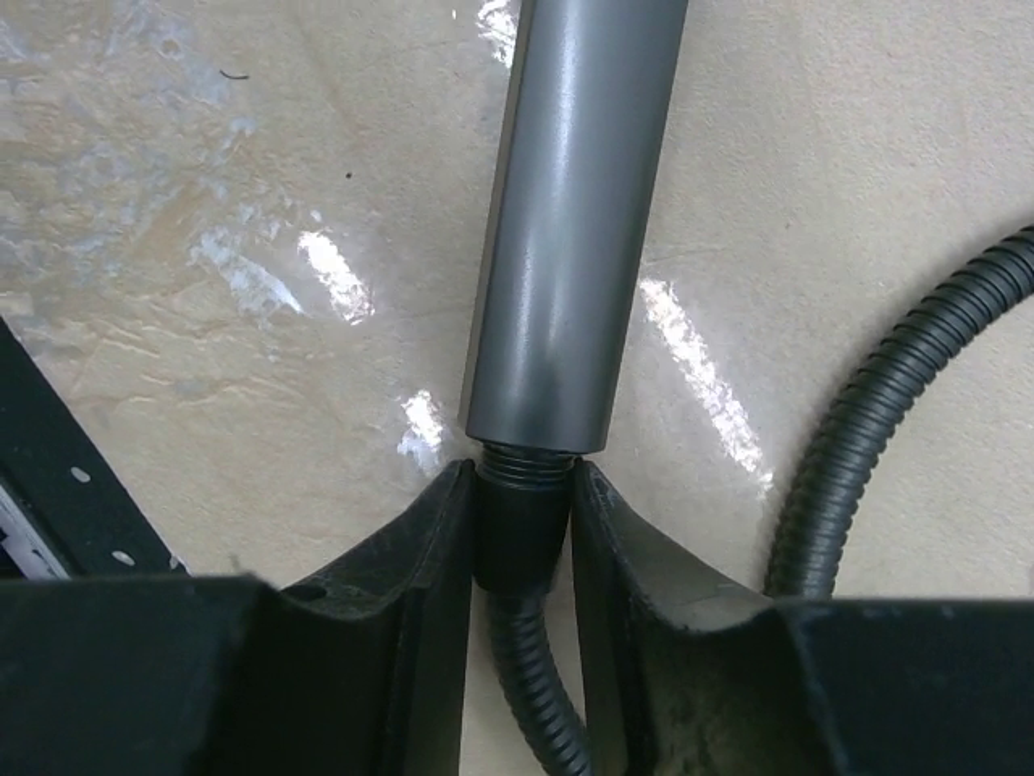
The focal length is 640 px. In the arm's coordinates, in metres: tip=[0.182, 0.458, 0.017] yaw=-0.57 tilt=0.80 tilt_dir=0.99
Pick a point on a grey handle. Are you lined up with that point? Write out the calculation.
Grey handle: at (574, 227)
Going straight down, the gripper lands at: (523, 474)
Offset right in the picture: about 0.009 m
Offset up in the picture: about 0.052 m
Picture right, in the arm's axes = (cos(yaw), sin(yaw)) = (cos(-0.57), sin(-0.57)) = (0.842, -0.540)
Picture up, in the arm's axes = (-sin(yaw), cos(yaw)) = (0.540, 0.842)
Move = offset right * picture right + offset up * picture up = 0.009 * (0.842, -0.540) + 0.052 * (0.540, 0.842) = (0.036, 0.039) m
New position = tip + move = (0.182, 0.458) + (0.036, 0.039) = (0.218, 0.497) m
Length of the move = sqrt(0.036^2 + 0.039^2) = 0.053 m
Lined up (within 0.02 m)? 0.053 >= 0.02, so no
